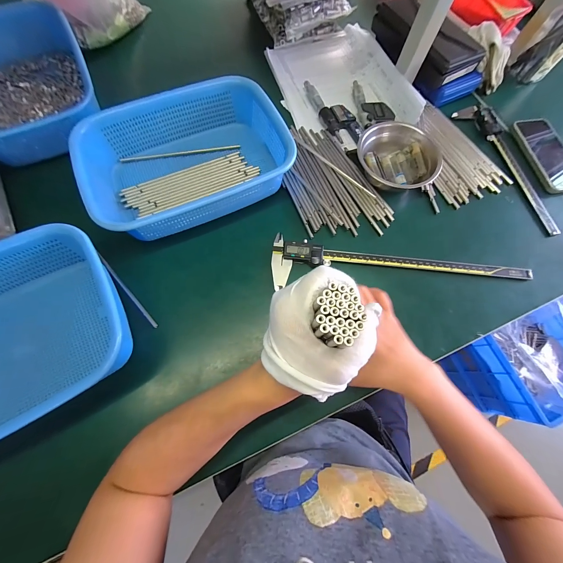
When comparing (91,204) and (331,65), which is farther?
(331,65)

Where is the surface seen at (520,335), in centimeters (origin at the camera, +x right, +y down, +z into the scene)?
(78.1, 17.7, 83.3)

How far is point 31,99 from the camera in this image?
44.7 centimetres

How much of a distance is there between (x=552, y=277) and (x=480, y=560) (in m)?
0.40

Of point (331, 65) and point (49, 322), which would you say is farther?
point (331, 65)

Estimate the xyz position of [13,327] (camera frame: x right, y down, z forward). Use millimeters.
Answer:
(-393, 68, 373)

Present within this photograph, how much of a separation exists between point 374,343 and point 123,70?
721 mm

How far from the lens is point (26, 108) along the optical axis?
17.37 inches

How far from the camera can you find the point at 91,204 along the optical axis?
0.33 metres

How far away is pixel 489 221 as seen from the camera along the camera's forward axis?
419 mm

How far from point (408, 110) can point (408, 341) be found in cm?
40.0

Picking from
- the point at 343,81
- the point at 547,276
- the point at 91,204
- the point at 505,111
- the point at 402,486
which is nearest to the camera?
the point at 402,486

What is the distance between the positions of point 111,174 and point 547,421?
1.17 metres

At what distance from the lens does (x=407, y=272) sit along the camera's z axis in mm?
377

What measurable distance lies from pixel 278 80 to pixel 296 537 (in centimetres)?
64.6

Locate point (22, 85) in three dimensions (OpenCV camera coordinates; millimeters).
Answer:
(-460, -348, 452)

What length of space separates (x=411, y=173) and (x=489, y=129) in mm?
194

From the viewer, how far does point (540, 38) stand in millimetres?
478

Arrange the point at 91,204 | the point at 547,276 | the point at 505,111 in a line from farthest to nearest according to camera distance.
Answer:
the point at 505,111 → the point at 547,276 → the point at 91,204

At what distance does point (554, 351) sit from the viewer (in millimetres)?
804

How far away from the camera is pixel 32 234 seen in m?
0.30

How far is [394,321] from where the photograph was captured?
0.30 metres

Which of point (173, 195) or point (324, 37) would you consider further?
point (324, 37)
